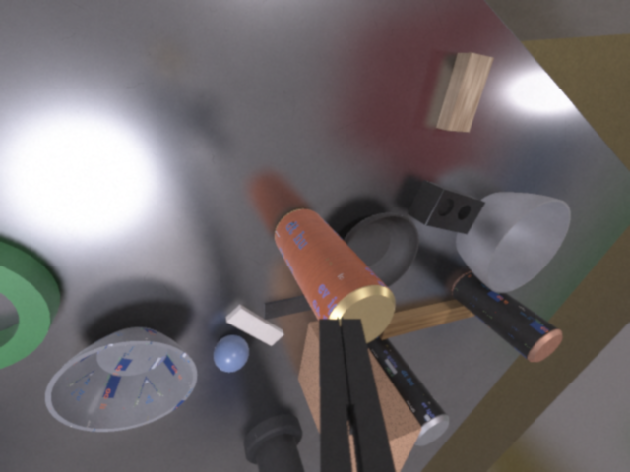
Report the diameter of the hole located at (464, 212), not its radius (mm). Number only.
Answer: 19
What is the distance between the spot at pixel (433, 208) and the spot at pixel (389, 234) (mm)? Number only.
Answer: 58
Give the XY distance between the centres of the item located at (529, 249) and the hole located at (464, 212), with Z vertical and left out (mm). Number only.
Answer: 104
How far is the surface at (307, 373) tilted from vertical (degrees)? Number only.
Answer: 0
